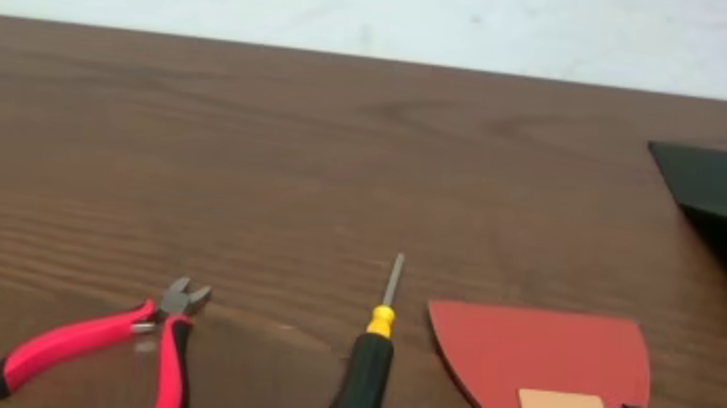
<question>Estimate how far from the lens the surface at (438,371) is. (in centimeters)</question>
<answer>31.7</answer>
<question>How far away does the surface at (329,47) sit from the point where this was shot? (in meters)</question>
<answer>0.602</answer>
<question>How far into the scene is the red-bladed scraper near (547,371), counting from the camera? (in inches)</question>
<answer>12.2</answer>
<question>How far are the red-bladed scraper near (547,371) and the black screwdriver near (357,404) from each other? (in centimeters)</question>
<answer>8.8</answer>
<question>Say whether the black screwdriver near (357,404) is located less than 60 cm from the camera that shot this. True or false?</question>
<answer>true</answer>
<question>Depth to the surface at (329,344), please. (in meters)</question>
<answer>0.322</answer>
